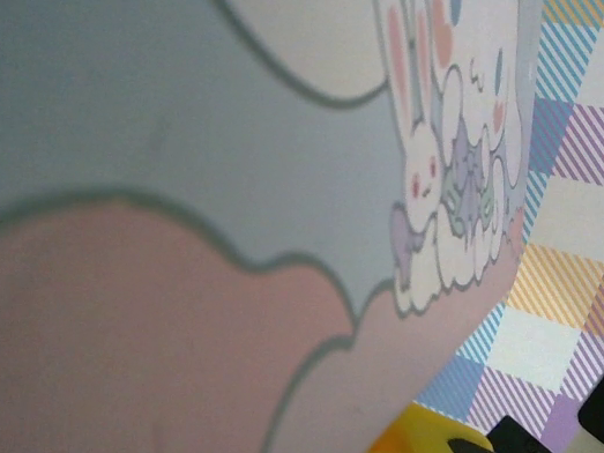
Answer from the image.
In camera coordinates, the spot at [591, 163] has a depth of 56 centimeters.
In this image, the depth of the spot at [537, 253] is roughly 59 centimeters.
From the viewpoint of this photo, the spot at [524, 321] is 60 centimeters away.
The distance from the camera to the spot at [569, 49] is 56 centimeters.
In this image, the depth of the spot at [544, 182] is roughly 58 centimeters.
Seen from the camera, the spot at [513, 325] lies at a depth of 61 centimeters.
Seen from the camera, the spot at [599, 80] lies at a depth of 55 centimeters.
